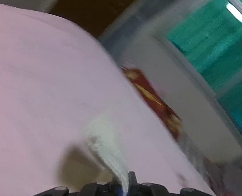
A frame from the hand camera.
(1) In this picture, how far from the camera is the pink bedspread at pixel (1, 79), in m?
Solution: It's about 0.197 m away.
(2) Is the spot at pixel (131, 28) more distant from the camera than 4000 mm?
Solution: nope
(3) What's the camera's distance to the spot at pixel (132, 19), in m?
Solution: The camera is 1.643 m from the spot at pixel (132, 19).
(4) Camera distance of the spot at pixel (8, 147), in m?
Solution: About 0.149 m.
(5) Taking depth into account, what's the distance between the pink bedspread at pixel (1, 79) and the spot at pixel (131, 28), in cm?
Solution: Close to 163.2 cm.
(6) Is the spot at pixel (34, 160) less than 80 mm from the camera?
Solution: nope
